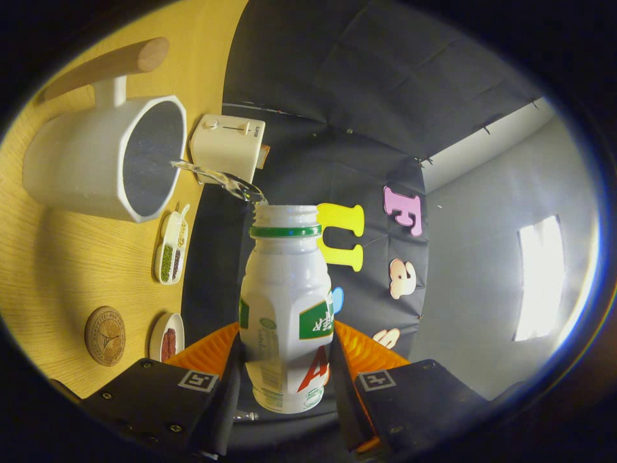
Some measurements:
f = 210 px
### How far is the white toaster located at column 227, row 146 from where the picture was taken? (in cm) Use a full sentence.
Along the camera's viewing axis, the white toaster located at column 227, row 146 is 50.2 centimetres out.

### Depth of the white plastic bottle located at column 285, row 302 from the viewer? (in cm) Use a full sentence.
The white plastic bottle located at column 285, row 302 lies at roughly 8.9 centimetres from the camera.

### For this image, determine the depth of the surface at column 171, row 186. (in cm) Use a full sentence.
From the lens, the surface at column 171, row 186 is about 14.5 centimetres away.

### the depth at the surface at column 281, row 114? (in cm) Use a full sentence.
The estimated depth of the surface at column 281, row 114 from the camera is 104.5 centimetres.

